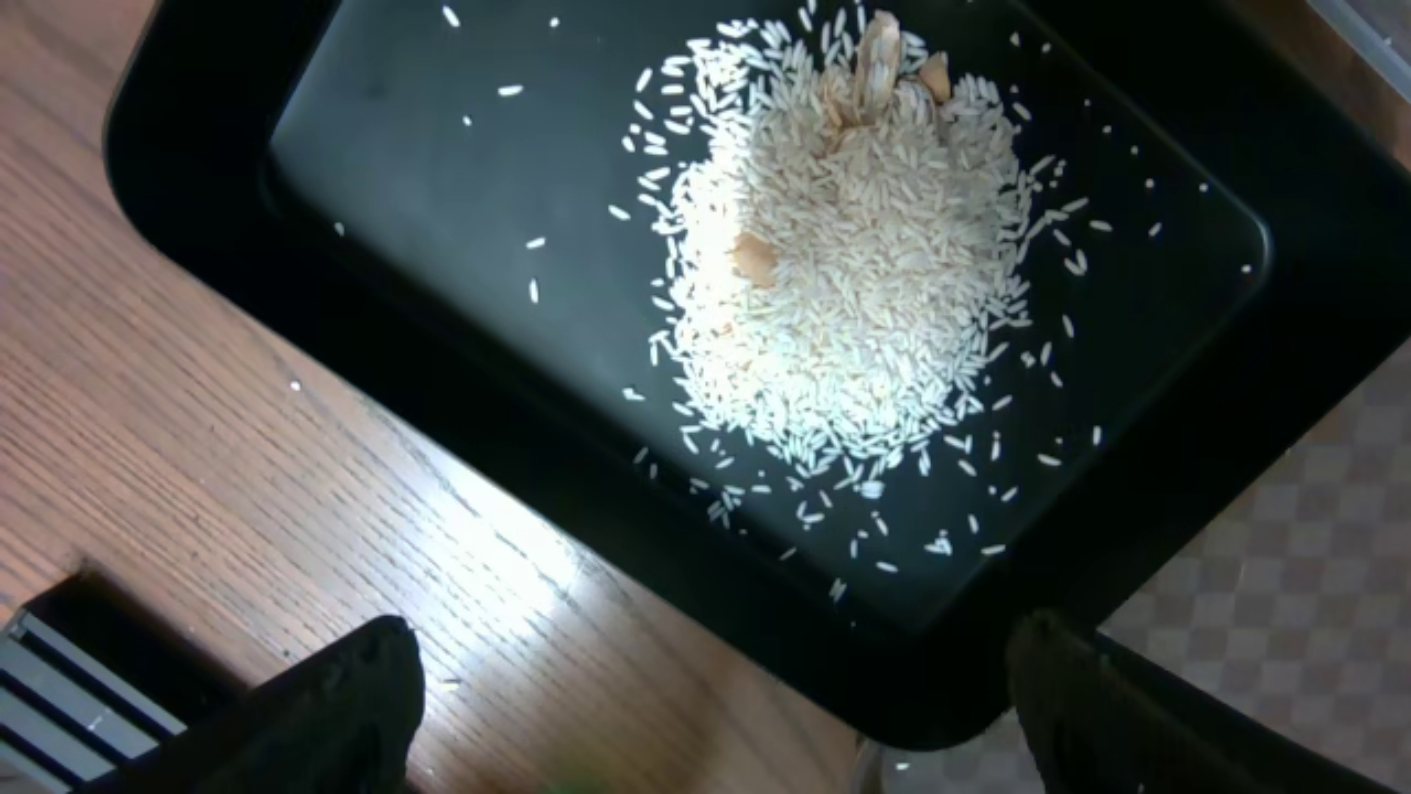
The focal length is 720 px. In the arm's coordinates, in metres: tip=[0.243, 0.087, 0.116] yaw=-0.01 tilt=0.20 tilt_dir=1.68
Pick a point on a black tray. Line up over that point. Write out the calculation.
Black tray: pixel (331, 199)
Going straight down, the gripper lands at: (719, 405)
Offset right in the image: about -0.113 m
Offset up in the image: about 0.060 m
Image right, in the arm's axes = (cos(yaw), sin(yaw)) = (cos(-0.01), sin(-0.01)) = (1.000, -0.010)
Image up, in the arm's axes = (-sin(yaw), cos(yaw)) = (0.010, 1.000)
Move = offset right * image right + offset up * image up = -0.113 * (1.000, -0.010) + 0.060 * (0.010, 1.000) = (-0.112, 0.061) m
Target = tip + move = (0.243, 0.087) + (-0.112, 0.061) = (0.131, 0.148) m
Distance to move = sqrt((-0.112)^2 + 0.061^2) = 0.128 m
Lined up before moving (within 0.02 m)? 0.128 >= 0.02, so no
